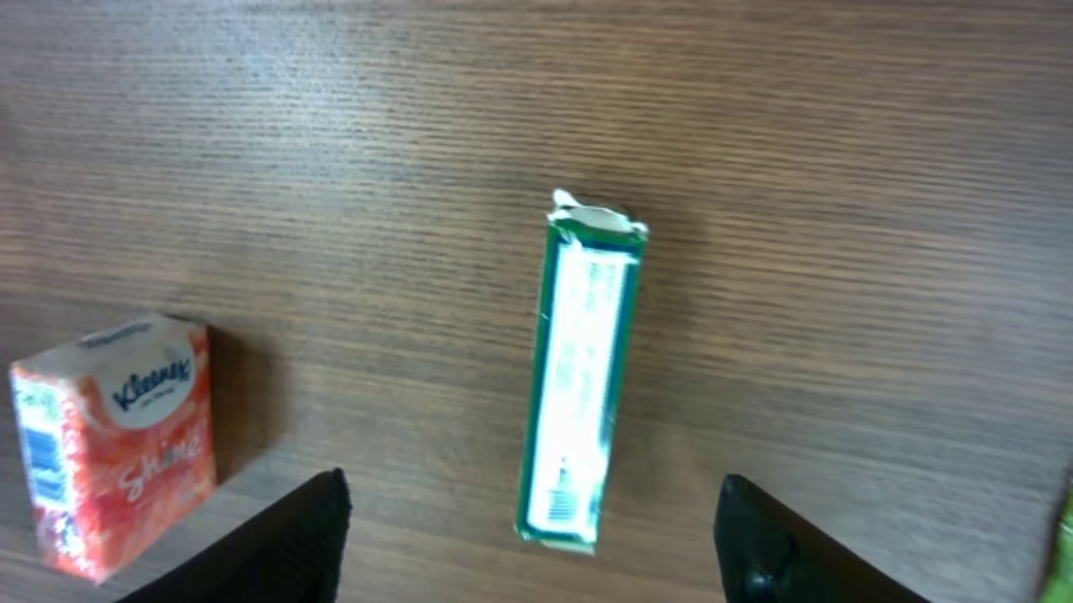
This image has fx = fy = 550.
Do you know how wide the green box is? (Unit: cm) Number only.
2.2
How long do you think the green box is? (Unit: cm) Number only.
9.5
